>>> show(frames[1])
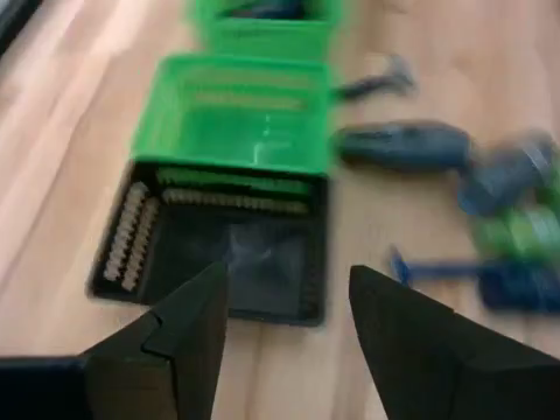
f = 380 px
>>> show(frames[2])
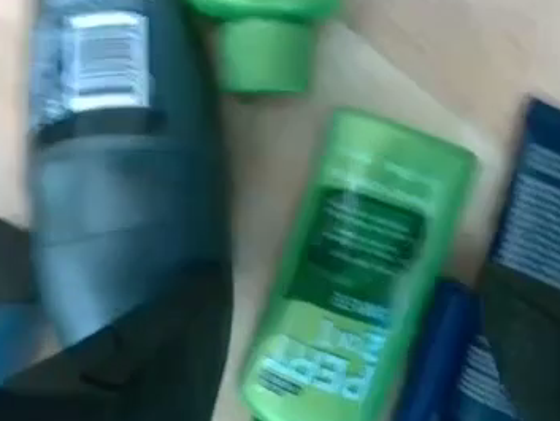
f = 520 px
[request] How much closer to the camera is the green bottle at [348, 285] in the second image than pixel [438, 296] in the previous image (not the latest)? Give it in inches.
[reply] 6.6 inches
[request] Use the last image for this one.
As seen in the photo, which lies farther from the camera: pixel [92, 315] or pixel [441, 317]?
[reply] pixel [441, 317]
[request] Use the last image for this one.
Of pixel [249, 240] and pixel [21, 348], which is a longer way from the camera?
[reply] pixel [249, 240]
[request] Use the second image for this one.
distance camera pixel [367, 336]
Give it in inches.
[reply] about 4.8 inches
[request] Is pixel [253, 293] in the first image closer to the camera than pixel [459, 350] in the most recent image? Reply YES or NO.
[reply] NO
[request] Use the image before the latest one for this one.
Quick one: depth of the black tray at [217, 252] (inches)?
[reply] about 11.8 inches
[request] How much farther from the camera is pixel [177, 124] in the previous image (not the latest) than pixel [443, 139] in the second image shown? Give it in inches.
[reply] 8.5 inches
